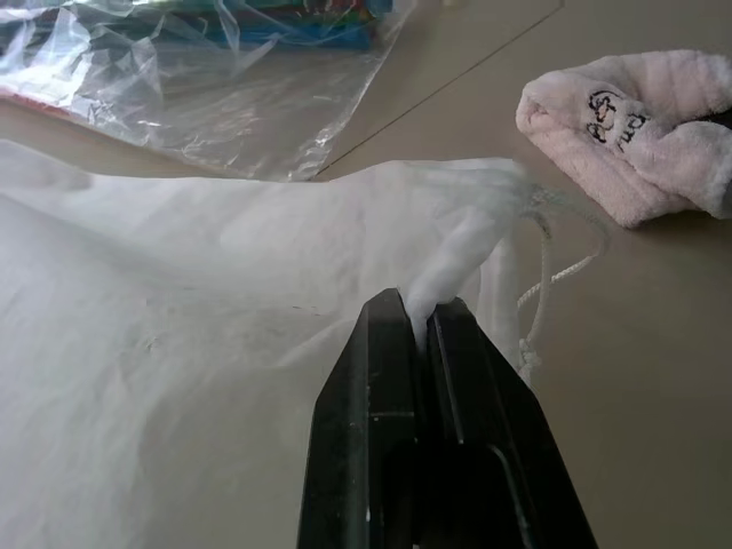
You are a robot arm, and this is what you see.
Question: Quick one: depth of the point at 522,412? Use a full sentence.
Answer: The camera sees the point at 522,412 at a depth of 6.2 cm.

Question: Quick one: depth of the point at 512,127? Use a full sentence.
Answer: The camera sees the point at 512,127 at a depth of 28.1 cm.

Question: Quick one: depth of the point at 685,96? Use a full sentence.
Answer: The camera sees the point at 685,96 at a depth of 26.6 cm.

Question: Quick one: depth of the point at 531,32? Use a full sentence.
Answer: The camera sees the point at 531,32 at a depth of 35.9 cm.

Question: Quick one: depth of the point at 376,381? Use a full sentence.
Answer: The camera sees the point at 376,381 at a depth of 6.3 cm.

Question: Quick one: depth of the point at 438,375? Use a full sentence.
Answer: The camera sees the point at 438,375 at a depth of 6.6 cm.

